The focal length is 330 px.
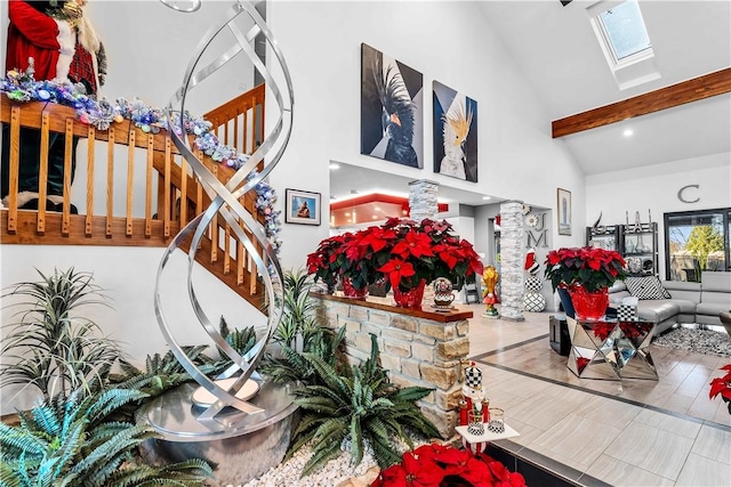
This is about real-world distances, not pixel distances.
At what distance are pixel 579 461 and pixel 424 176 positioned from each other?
361 centimetres

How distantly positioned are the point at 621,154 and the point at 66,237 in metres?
9.15

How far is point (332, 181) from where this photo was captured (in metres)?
4.68

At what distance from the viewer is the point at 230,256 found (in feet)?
9.17

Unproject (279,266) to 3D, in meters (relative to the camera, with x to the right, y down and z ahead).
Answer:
(-0.45, 0.12, 1.72)

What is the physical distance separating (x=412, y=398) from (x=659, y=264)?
7.85 metres

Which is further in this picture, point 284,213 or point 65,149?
point 284,213

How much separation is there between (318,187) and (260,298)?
1.34 m

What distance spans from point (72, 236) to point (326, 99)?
2.61 m

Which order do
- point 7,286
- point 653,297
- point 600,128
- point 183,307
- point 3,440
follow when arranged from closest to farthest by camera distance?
point 3,440
point 7,286
point 183,307
point 653,297
point 600,128

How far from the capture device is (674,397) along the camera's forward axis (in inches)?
98.9

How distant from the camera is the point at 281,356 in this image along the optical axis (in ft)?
9.03

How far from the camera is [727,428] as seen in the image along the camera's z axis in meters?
2.05

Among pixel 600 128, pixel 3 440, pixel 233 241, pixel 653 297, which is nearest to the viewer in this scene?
pixel 3 440

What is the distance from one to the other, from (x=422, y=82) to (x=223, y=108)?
2.65 meters

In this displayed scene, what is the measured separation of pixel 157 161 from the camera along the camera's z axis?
99.3 inches

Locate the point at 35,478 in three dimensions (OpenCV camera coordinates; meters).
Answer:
(-1.14, 0.81, 1.13)

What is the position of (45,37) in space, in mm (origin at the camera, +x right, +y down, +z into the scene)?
(-2179, -1406, 2238)

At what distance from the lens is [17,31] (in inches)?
89.2

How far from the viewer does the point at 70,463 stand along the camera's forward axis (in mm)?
1245

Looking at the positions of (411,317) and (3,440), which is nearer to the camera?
(3,440)

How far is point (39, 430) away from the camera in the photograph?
4.65ft
